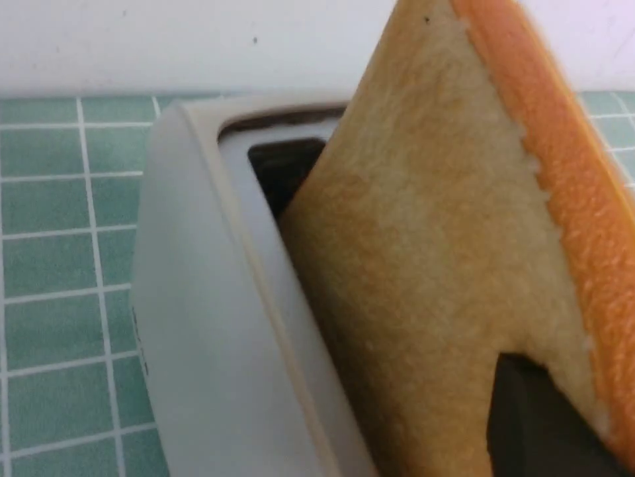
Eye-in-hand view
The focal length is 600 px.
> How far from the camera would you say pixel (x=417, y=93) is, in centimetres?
13.2 cm
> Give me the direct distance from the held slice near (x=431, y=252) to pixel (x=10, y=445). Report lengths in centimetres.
23.7 cm
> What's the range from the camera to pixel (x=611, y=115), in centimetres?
58.2 cm
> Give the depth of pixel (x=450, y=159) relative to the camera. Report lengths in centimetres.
12.6 cm
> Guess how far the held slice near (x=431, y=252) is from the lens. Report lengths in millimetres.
137 mm
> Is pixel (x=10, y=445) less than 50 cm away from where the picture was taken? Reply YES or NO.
YES
